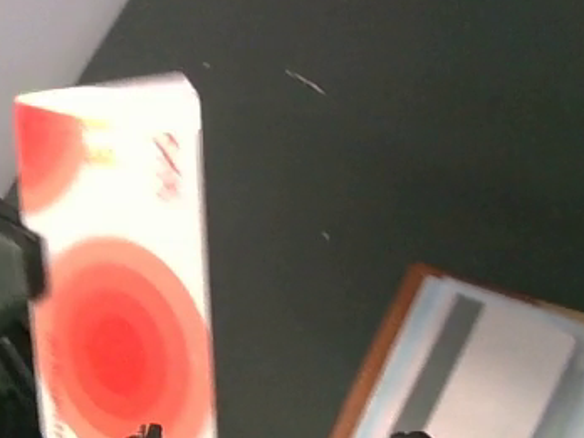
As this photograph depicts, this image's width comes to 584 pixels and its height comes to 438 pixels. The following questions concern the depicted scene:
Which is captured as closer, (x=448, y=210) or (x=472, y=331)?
(x=472, y=331)

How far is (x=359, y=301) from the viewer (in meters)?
0.304

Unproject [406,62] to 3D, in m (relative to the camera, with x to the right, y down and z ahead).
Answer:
(0.061, -0.083, 0.356)

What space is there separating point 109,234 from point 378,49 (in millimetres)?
270

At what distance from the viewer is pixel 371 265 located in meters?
0.309

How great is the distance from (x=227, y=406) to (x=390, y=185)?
0.136 metres

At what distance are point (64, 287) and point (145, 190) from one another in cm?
3.4

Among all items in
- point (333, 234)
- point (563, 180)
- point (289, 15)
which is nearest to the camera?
point (563, 180)

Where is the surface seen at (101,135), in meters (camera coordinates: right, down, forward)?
(-0.041, -0.018, 0.139)

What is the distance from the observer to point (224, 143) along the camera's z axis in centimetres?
43.0

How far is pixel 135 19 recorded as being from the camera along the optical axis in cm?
61.8

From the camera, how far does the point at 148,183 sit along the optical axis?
0.134 m

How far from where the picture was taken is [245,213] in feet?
1.260

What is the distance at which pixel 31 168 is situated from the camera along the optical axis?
0.496 feet

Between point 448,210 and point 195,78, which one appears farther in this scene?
point 195,78

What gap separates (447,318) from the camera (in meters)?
0.258

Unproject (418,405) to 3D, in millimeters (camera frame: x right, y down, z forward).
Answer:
(48, 71, 249)

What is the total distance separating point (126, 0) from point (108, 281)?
1.875 feet

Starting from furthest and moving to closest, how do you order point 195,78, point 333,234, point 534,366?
point 195,78 → point 333,234 → point 534,366

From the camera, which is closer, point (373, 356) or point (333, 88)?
point (373, 356)

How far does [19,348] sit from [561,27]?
1.332 feet

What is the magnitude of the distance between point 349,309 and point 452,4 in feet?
0.568

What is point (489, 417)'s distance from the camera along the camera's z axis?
231mm
